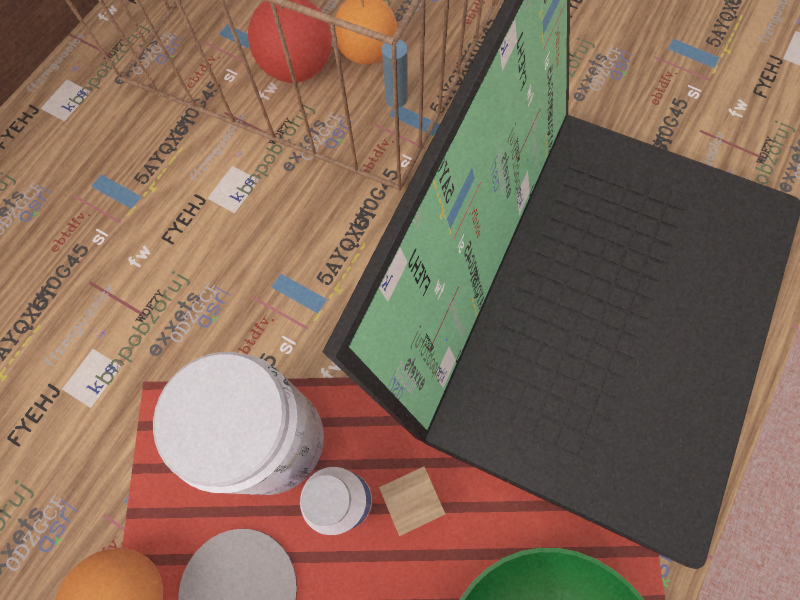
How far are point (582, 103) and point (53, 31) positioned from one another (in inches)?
21.96

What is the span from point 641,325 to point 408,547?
0.27m

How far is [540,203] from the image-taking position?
21.23 inches

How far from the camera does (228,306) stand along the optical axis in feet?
1.73

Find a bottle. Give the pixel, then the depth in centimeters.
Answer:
(335,501), 36.1 centimeters

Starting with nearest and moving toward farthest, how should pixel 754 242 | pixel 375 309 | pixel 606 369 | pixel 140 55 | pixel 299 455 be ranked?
pixel 375 309
pixel 299 455
pixel 606 369
pixel 754 242
pixel 140 55

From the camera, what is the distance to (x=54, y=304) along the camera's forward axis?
0.53 m

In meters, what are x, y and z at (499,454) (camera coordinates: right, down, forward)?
(0.080, 0.124, 0.467)

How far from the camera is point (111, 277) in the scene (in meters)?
0.54

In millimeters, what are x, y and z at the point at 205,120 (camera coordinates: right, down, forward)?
(-198, -183, 592)

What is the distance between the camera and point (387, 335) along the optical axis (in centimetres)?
33.4

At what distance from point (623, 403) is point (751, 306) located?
0.15 metres

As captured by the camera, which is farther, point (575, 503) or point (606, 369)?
point (606, 369)

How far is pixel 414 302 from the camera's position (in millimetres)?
356

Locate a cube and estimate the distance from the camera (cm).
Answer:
[412, 501], 43.2 cm

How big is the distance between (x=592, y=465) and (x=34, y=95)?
651mm

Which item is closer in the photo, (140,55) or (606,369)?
(606,369)

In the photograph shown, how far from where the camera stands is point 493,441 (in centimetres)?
47.0

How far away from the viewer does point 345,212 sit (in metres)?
0.56
